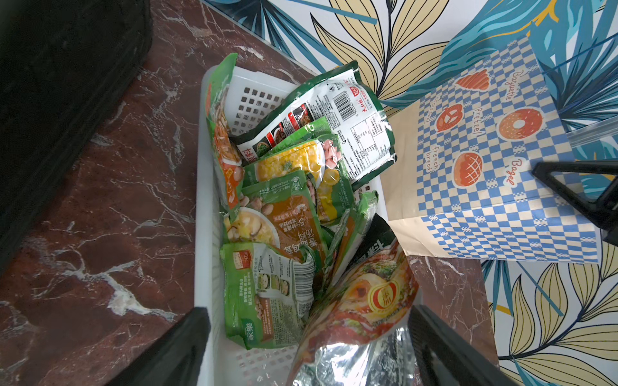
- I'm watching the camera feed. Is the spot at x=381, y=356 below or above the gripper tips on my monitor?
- The spot at x=381, y=356 appears below the gripper tips in the picture.
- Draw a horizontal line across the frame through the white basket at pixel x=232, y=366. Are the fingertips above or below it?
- In the frame, the fingertips are above the white basket at pixel x=232, y=366.
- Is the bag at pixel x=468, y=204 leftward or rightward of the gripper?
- Looks like right.
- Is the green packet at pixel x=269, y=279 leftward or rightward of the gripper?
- Looks like left.
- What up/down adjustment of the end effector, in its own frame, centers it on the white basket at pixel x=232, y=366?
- Shift 184mm down.
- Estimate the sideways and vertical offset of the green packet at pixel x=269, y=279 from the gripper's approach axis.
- Move 47mm to the left and 119mm down.
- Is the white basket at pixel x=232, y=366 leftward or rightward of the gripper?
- Looks like left.
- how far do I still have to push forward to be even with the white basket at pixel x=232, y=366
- About 71mm, forward only.
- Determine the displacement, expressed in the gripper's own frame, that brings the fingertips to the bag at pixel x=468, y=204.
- Go 205mm to the right, 50mm down and 178mm forward.
